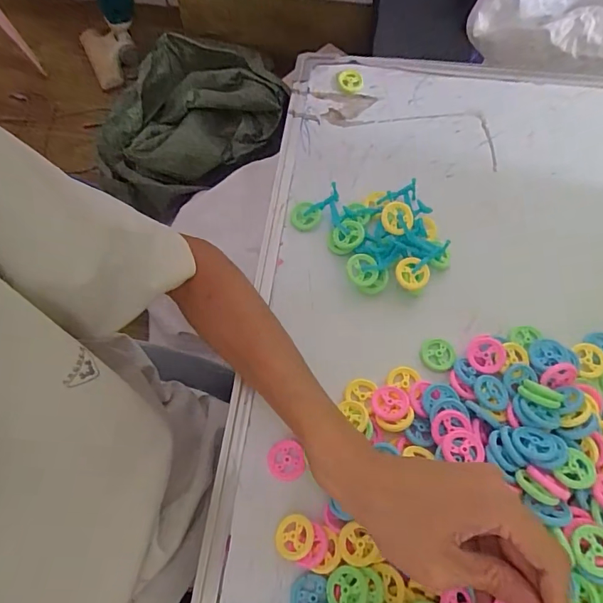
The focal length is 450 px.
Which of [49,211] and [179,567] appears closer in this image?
[49,211]

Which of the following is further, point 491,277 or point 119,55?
point 119,55

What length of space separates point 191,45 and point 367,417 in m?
0.990

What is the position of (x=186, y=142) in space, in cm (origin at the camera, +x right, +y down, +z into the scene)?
(-23.9, -33.1, 92.9)

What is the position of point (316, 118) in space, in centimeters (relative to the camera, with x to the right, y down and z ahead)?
(1.7, -20.9, 50.9)

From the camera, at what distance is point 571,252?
1.592 ft

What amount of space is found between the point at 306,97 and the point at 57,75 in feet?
3.965

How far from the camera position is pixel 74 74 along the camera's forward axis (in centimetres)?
133.4

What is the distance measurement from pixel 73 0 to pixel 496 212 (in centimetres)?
144.0

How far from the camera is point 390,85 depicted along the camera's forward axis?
0.531 m

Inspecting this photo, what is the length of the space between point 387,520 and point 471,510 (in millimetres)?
44

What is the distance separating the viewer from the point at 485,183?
0.472 m

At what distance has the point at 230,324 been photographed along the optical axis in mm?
337

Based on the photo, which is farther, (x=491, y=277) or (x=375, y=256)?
(x=491, y=277)

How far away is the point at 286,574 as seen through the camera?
0.318 metres

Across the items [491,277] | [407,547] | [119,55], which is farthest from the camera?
[119,55]

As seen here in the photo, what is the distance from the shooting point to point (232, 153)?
955 millimetres

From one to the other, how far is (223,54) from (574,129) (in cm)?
79.4

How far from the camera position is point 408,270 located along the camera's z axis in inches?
15.57

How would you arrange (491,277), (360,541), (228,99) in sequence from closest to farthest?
(360,541) < (491,277) < (228,99)

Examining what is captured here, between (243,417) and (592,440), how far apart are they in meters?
0.266

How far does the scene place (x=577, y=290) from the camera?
50.2cm

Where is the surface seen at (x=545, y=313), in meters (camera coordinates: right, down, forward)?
(0.286, 0.015, 0.524)
